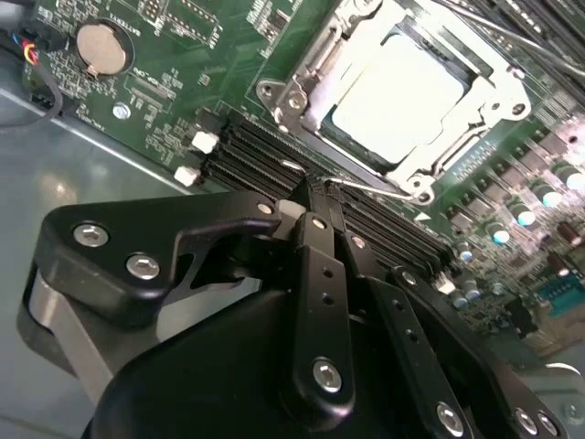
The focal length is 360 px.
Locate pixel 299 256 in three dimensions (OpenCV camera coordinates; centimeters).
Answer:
(0.2, 1.0, 9.6)

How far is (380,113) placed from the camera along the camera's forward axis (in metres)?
0.153

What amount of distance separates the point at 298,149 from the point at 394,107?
47 mm

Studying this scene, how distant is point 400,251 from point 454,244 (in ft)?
0.098

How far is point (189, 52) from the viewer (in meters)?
0.152

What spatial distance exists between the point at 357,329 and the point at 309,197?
61 millimetres

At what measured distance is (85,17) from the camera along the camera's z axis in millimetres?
146

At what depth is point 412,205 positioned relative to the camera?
18.8cm

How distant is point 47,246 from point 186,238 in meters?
0.028

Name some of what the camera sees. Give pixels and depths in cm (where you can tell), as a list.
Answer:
- coin battery [101, 48]: 14.7 cm
- cpu cover [305, 77]: 14.9 cm
- thin wire locking lever [374, 188]

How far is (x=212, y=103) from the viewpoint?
164 mm

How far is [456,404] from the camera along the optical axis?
69 millimetres

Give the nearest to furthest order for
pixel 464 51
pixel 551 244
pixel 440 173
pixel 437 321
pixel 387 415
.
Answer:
pixel 387 415 → pixel 437 321 → pixel 464 51 → pixel 440 173 → pixel 551 244

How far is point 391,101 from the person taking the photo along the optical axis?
5.88 inches

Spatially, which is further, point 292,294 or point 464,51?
point 464,51

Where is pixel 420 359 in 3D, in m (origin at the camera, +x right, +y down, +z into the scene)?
(0.027, 0.030, 0.077)

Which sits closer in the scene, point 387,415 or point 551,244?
point 387,415

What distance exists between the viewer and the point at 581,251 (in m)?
0.194
